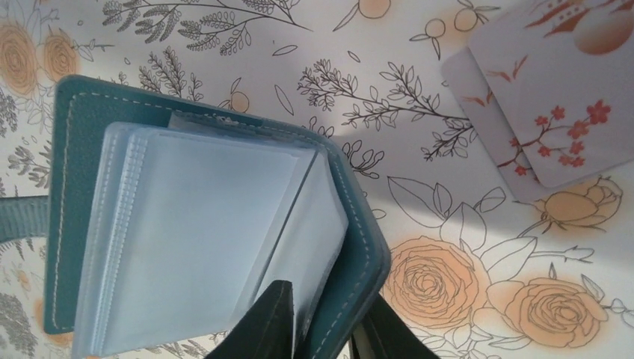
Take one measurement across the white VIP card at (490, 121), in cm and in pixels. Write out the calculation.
Physical span ≈ 5.4 cm
Edge pixels: (446, 61), (545, 196)
Span in the image = √((545 - 446)² + (196 - 61)²) = 167 px
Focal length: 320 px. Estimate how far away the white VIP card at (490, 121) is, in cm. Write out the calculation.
Distance = focal length · physical span / span in the image = 320 · 5.4 / 167 = 10.3 cm
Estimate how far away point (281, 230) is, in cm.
12.0
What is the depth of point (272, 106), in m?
0.13
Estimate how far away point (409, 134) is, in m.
0.11
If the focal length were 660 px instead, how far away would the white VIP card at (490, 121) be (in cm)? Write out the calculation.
Distance = focal length · physical span / span in the image = 660 · 5.4 / 167 = 21.3 cm
